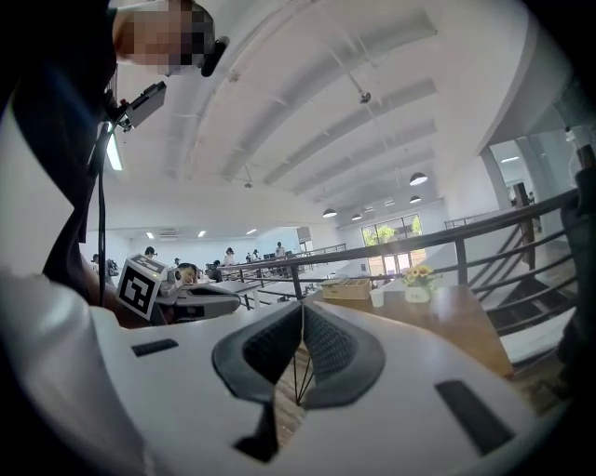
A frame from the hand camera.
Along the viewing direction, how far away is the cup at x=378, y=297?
about 0.62 metres
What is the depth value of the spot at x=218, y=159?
about 3.11 metres
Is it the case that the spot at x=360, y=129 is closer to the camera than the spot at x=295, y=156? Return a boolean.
true
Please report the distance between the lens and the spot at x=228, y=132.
about 2.43 metres
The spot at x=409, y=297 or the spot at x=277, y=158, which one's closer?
the spot at x=409, y=297
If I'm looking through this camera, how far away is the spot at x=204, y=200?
about 3.76 metres
